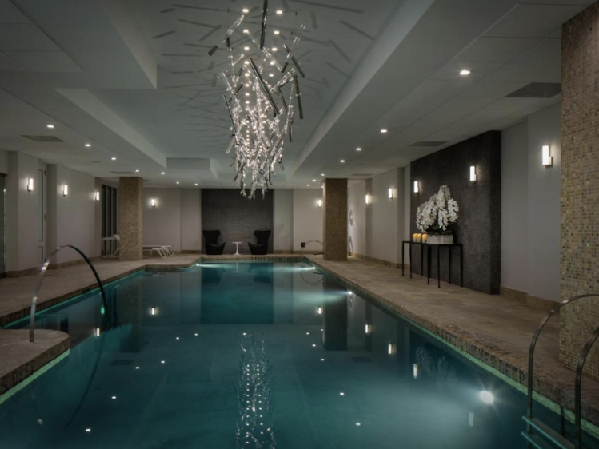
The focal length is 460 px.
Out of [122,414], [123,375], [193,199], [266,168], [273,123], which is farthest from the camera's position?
[193,199]

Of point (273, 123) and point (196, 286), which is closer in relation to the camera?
point (273, 123)

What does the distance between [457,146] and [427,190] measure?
6.05ft

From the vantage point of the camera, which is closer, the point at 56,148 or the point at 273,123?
the point at 273,123

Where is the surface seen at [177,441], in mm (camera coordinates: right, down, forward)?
(-795, 1420, 3024)

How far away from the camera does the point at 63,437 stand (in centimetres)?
311

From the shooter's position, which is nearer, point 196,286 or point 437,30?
point 437,30

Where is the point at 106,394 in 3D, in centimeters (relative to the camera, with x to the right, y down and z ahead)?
(-163, 144, 391)

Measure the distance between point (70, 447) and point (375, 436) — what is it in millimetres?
1988

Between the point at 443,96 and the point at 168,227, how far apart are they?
16965 millimetres

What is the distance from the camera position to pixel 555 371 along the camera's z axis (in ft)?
12.5

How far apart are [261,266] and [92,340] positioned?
10.4m

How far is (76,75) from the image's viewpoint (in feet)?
17.4

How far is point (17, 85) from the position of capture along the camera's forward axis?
5738 millimetres

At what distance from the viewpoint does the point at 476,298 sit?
794 centimetres

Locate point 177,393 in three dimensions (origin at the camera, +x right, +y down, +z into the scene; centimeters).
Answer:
(-102, 142, 389)

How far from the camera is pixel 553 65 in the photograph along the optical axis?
501cm

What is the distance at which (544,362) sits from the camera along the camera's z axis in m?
4.09

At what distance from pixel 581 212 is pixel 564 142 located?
0.66m

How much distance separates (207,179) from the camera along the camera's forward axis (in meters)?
17.2

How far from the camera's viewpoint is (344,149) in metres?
10.2

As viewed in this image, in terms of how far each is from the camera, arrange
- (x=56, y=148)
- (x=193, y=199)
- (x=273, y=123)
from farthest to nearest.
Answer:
1. (x=193, y=199)
2. (x=56, y=148)
3. (x=273, y=123)

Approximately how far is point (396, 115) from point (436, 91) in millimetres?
1260
